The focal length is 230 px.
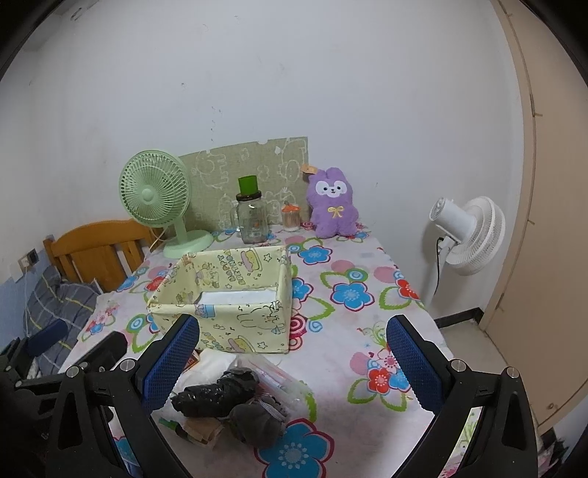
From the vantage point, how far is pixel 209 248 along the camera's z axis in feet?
2.144

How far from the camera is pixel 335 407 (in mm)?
219

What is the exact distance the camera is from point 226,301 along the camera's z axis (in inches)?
15.91

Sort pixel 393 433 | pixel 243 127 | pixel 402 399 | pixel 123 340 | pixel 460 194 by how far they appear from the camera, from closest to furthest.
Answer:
pixel 123 340 → pixel 393 433 → pixel 402 399 → pixel 243 127 → pixel 460 194

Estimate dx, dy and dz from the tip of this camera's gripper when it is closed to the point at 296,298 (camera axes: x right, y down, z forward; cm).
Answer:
(0.7, 4.9, 28.4)

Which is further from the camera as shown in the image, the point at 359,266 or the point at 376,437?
the point at 359,266

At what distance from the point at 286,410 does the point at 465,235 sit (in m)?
0.721

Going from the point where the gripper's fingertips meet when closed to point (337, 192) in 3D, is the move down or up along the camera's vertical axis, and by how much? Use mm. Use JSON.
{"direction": "up", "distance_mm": 204}

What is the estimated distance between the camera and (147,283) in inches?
19.66

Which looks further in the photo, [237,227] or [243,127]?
[237,227]

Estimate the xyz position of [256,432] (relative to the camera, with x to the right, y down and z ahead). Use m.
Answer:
(-0.036, 0.179, 0.170)

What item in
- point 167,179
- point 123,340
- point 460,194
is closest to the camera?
point 123,340

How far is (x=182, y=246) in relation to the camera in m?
0.631

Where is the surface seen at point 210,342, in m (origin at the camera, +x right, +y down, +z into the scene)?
(-0.119, 0.131, 0.295)

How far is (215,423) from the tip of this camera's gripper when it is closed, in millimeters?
171

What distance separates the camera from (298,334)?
0.334 metres

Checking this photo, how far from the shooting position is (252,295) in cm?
41.2

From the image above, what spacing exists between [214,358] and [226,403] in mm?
81

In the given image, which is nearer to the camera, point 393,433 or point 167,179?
point 393,433

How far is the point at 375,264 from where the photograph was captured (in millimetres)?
486

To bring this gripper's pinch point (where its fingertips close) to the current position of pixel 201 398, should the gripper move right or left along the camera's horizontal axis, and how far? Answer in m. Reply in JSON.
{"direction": "left", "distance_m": 0.089}

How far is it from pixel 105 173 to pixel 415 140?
1180mm

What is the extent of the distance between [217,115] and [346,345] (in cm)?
71.2

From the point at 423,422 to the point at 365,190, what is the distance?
0.687 m

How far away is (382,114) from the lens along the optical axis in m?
0.596

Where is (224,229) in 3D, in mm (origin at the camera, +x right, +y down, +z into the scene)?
(-238, -77, 769)

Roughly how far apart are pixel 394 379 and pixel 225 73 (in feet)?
2.799
